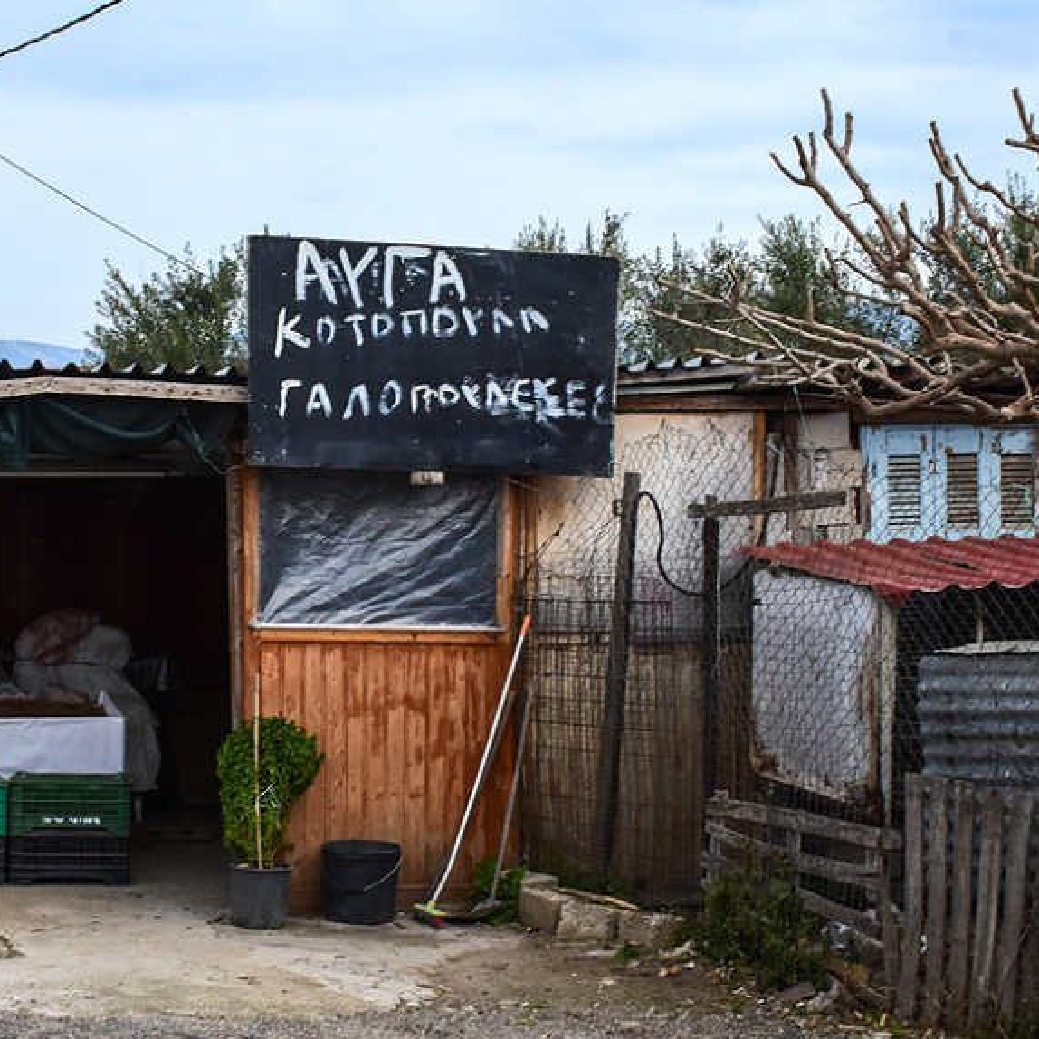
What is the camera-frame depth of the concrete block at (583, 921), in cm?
864.1
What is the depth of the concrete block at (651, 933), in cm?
829.7
